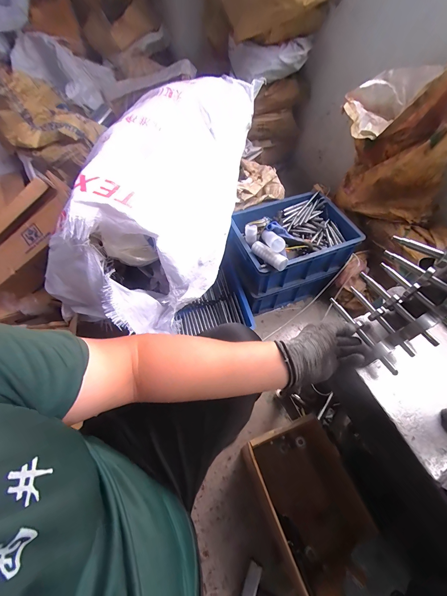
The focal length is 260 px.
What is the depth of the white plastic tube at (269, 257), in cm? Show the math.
Edges: (251, 246), (286, 266)
Physical size ~ 12.4 cm
Size in the image = sqrt((286 - 251)**2 + (266 - 246)**2) = 40 px
Distance from the camera = focal length * physical size / size in the image = 260 * 12.4 / 40 = 80.6 cm
